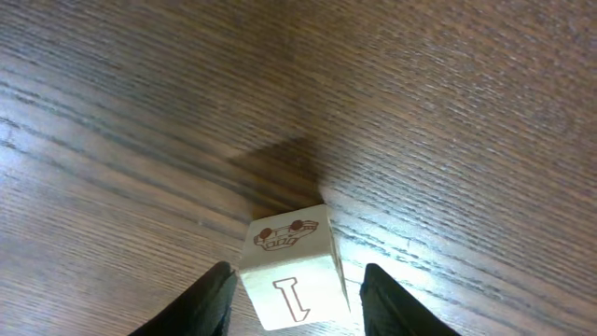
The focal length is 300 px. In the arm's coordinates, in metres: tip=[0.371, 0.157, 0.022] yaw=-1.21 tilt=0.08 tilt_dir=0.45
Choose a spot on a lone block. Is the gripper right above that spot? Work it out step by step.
Lone block: pixel (291, 273)
Spot straight below the gripper: (295, 278)
Gap right in the image ~ -0.001 m
Gap up in the image ~ 0.004 m
Image right, in the arm's axes = (cos(yaw), sin(yaw)) = (cos(-1.21), sin(-1.21)) = (0.353, -0.936)
Image up, in the arm's axes = (-sin(yaw), cos(yaw)) = (0.936, 0.353)
Move = gap right * image right + gap up * image up = -0.001 * (0.353, -0.936) + 0.004 * (0.936, 0.353) = (0.003, 0.002) m
Target = tip + move = (0.371, 0.157) + (0.003, 0.002) = (0.374, 0.159) m
Distance to move = sqrt(0.003**2 + 0.002**2) = 0.004 m
Lined up (within 0.02 m)? 0.004 < 0.02, so yes
